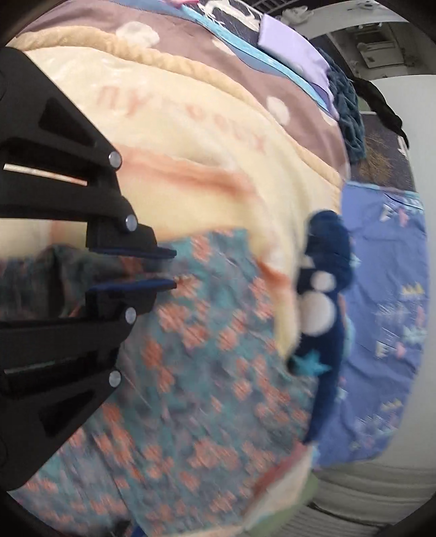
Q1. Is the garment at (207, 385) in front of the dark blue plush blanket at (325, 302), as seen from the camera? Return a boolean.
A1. True

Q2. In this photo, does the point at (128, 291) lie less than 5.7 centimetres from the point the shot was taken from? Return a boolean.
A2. False

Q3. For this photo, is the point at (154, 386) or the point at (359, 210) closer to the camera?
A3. The point at (154, 386).

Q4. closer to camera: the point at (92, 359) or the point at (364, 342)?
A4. The point at (92, 359).

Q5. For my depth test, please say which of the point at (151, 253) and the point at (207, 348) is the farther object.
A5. The point at (207, 348).

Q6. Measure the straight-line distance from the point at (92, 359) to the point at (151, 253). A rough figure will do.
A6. ~6 centimetres.

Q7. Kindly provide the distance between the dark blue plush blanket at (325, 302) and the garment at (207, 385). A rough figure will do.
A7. ~19 centimetres.

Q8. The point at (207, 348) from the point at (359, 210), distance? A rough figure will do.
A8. ~82 centimetres.

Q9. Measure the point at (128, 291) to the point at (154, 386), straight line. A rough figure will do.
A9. ~9 centimetres.

